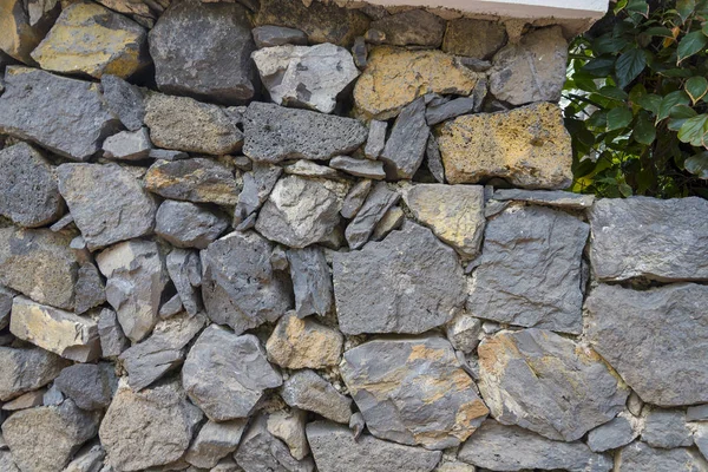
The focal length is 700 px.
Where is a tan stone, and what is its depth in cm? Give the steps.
Pixel: (509, 148)
Edge pixels: (439, 145), (570, 148)
Apparent size = √((570 − 439)² + (148 − 145)²) = 131 px
Physical size ≈ 29.1 cm
Depth = focal length × physical size ÷ apparent size = 700 × 29.1 ÷ 131 = 155.5 cm
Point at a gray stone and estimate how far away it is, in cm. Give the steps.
Pixel: (548, 384)
Edge pixels: (479, 360), (622, 408)
Apparent size = √((622 − 479)² + (408 − 360)²) = 151 px
Physical size ≈ 33.6 cm
Depth = focal length × physical size ÷ apparent size = 700 × 33.6 ÷ 151 = 155.8 cm
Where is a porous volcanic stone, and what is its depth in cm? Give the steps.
Pixel: (398, 283)
Edge pixels: (335, 297), (461, 269)
Apparent size = √((461 − 335)² + (297 − 269)²) = 129 px
Physical size ≈ 29.3 cm
Depth = focal length × physical size ÷ apparent size = 700 × 29.3 ÷ 129 = 159.0 cm
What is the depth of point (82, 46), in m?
1.645
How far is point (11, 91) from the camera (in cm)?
167.9
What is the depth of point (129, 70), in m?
1.654
